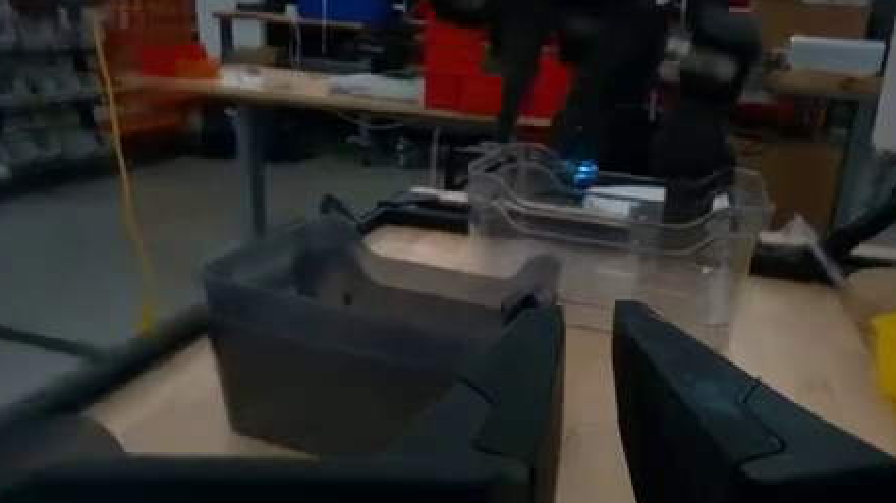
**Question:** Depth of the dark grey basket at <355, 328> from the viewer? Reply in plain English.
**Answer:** The dark grey basket at <355, 328> sits about 30.1 cm away.

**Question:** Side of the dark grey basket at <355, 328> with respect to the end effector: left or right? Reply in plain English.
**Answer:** It's left for the dark grey basket at <355, 328>.

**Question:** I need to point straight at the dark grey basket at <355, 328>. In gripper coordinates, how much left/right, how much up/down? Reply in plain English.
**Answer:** To line the gripper up with the dark grey basket at <355, 328> in its own frame, it should move 9.4 cm left and 9.3 cm down.

